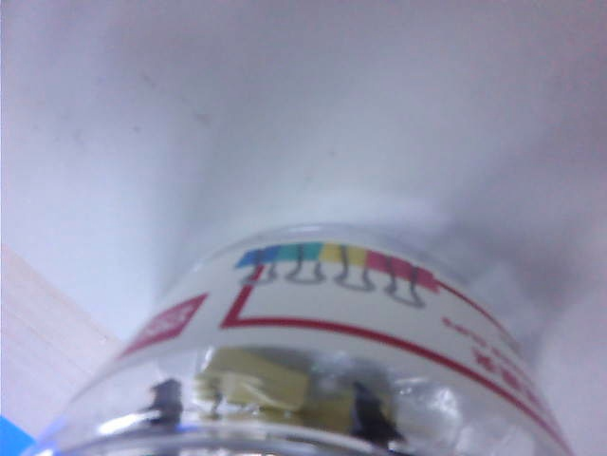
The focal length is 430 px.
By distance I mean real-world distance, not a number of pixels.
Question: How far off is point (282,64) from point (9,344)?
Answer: The distance is about 0.202 m.

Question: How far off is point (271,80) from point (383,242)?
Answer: The distance is about 0.042 m.

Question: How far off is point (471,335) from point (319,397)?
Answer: The distance is about 0.036 m.

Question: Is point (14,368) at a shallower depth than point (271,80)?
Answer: no

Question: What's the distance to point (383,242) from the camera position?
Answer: That's 0.097 m.

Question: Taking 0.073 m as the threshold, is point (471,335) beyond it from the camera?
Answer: yes

